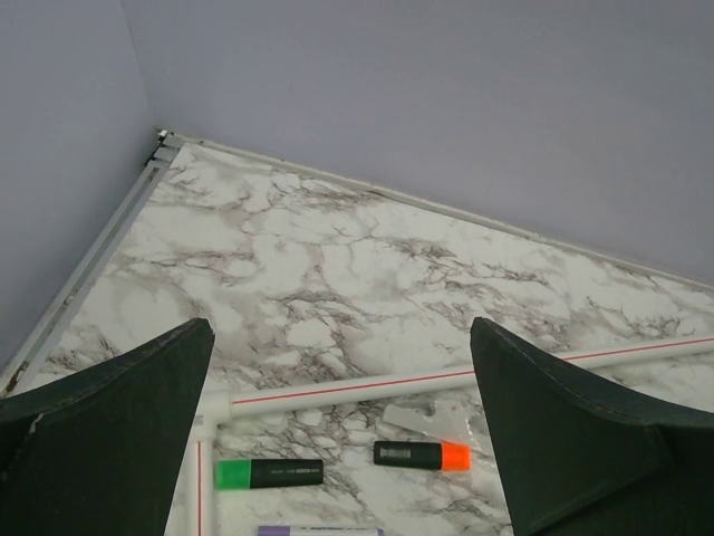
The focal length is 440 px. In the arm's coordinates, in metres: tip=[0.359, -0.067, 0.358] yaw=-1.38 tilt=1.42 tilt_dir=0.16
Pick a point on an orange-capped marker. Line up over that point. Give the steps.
Orange-capped marker: pixel (442, 457)
Where the gripper would land: (296, 465)
Gap right in the picture ≈ 0.155 m
Gap up in the picture ≈ 0.011 m
Picture right, in the arm's axes = (cos(yaw), sin(yaw)) = (cos(-1.38), sin(-1.38)) = (0.190, -0.982)
Picture up, in the arm's axes = (-sin(yaw), cos(yaw)) = (0.982, 0.190)
Move = gap right × picture right + gap up × picture up = 0.155 × (0.190, -0.982) + 0.011 × (0.982, 0.190) = (0.040, -0.150) m
Target = tip + move = (0.359, -0.067) + (0.040, -0.150) = (0.399, -0.217) m
Distance to move = √(0.040² + (-0.150)²) = 0.155 m
Lined up before moving (within 0.02 m)? 0.155 ≥ 0.02, so no
